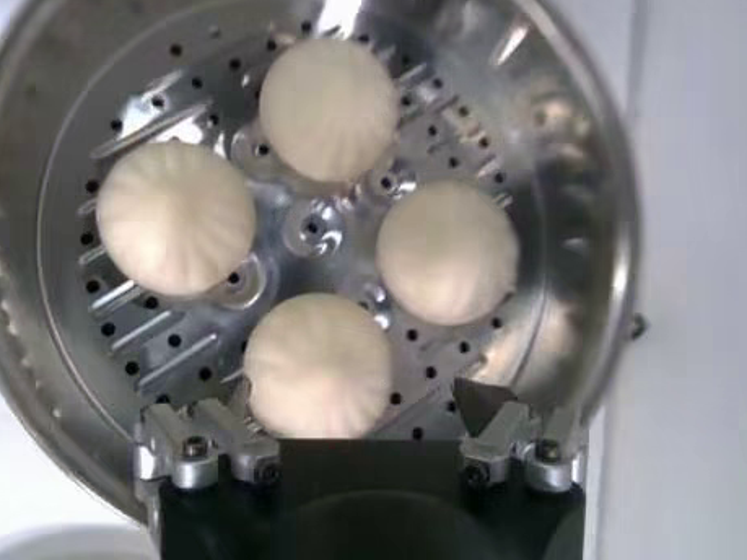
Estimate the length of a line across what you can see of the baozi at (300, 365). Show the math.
Actual span ≈ 6.9 cm
Opposite edges: (244, 365), (391, 365)
Span in the image = 391 − 244 = 147 px
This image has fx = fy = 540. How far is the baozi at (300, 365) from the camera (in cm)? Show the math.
Distance from the camera = focal length × actual span / span in the image = 540 × 6.9 / 147 = 25.3 cm
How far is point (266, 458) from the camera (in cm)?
14.8
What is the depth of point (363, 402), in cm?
25.0
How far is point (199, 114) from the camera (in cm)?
29.6
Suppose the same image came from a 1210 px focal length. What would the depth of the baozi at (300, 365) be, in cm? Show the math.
Distance from the camera = focal length × actual span / span in the image = 1210 × 6.9 / 147 = 56.8 cm
